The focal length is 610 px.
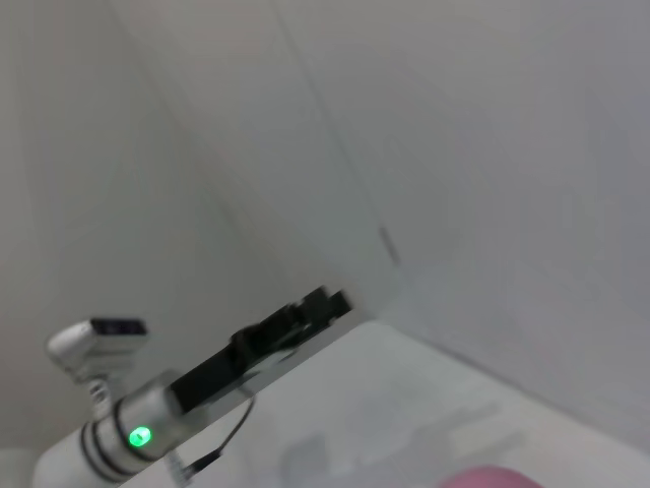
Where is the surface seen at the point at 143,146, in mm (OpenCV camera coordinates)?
(-370, -194, 1216)

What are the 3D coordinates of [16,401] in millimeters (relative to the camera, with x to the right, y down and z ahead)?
(-603, 298, 1189)

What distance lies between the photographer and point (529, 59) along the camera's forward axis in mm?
381

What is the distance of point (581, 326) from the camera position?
480 millimetres

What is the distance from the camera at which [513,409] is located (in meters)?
0.64

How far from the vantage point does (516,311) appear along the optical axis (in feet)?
1.82

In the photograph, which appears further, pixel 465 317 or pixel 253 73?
pixel 253 73

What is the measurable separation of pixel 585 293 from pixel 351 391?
0.44 metres

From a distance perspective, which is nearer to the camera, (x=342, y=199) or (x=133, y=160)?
(x=342, y=199)

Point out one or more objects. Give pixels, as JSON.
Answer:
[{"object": "peach", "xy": [494, 475]}]

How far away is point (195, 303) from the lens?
130.5cm

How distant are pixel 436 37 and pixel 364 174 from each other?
23.9cm

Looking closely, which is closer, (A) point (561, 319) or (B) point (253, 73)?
(A) point (561, 319)

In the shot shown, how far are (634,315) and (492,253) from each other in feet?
0.46

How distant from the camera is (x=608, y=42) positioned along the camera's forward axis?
32.9 centimetres

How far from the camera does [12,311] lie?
3.804 feet

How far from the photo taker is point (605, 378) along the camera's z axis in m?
0.49

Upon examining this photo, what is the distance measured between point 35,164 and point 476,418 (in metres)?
0.91
